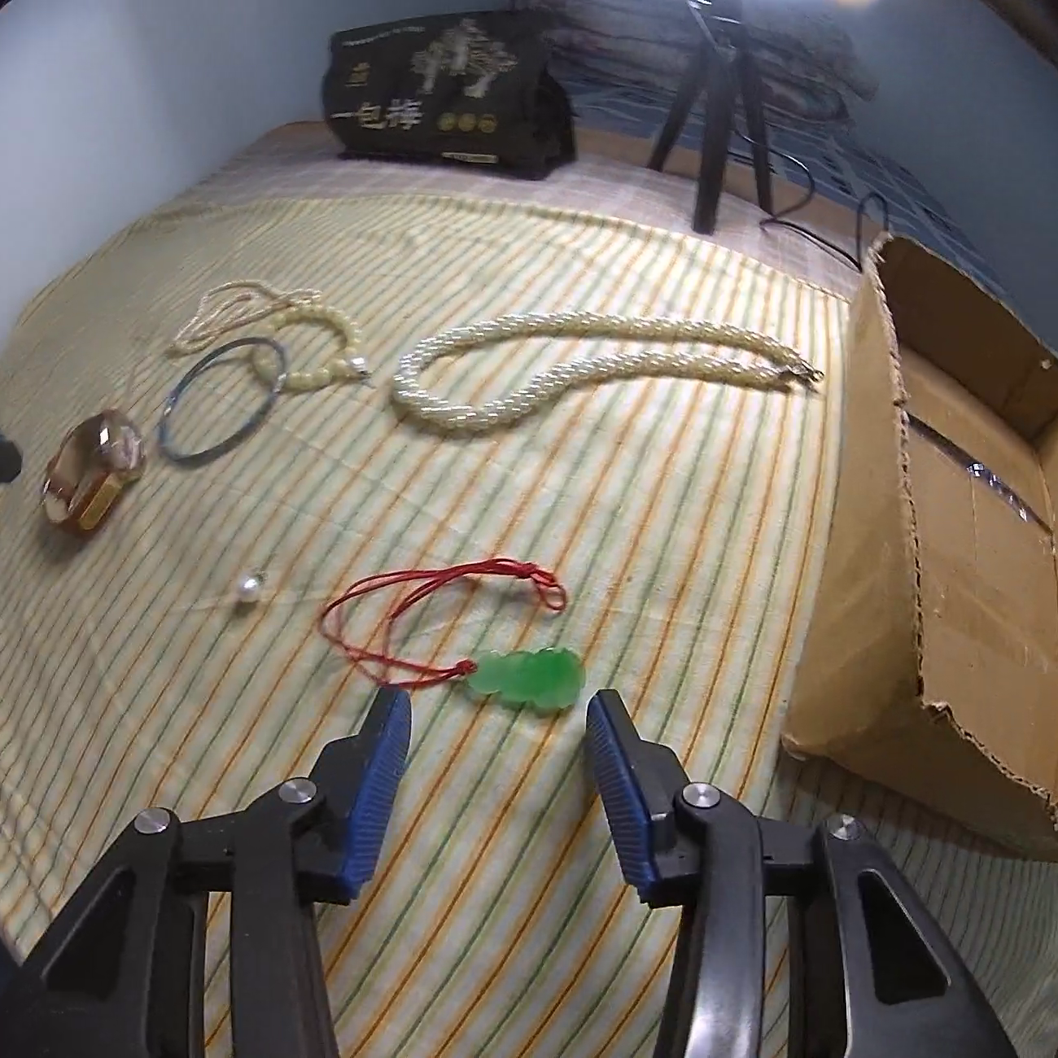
Prompt: Give an estimate of the overall length of the green pendant. A rough figure will do.
Response: around 3 centimetres

Prompt: Can the hand, opened 4 centimetres, get around the green pendant? (yes/no)
Response: Yes

Prompt: Please give distance of the single loose pearl at (x=247, y=583) from the green pendant at (x=531, y=679). A rough figure will do.
Response: That's roughly 9 centimetres.

